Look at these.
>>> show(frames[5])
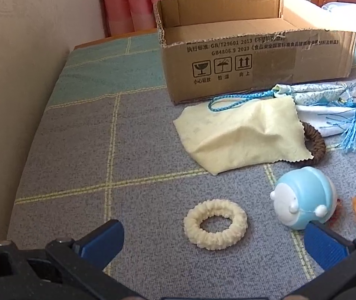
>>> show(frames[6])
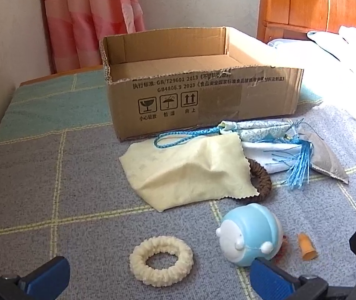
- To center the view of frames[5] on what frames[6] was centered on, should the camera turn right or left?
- Right
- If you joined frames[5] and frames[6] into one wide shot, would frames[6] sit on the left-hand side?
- No
